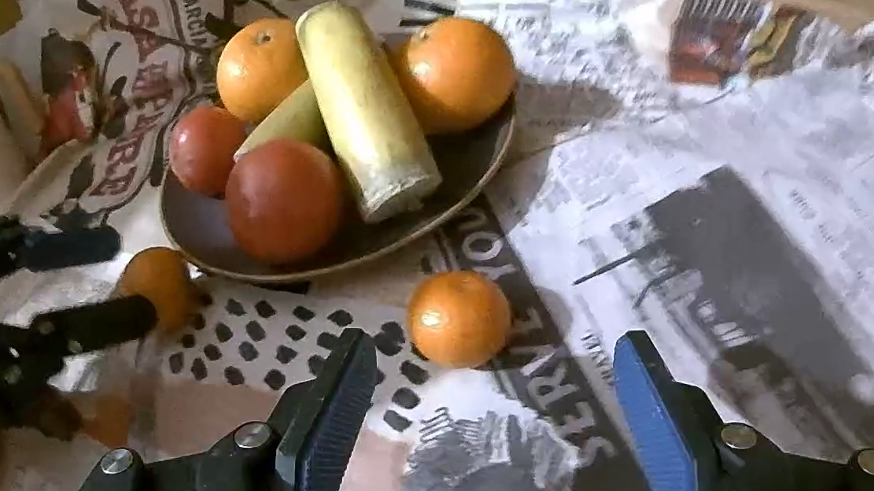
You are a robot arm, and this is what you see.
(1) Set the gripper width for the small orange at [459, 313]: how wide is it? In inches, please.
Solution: 1.3 in.
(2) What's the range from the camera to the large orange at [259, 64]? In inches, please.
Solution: 9.0 in.
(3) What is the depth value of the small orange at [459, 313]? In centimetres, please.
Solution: 14.9 cm.
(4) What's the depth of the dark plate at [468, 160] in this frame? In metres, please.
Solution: 0.213 m.
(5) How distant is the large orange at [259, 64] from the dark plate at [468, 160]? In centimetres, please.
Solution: 12.8 cm.
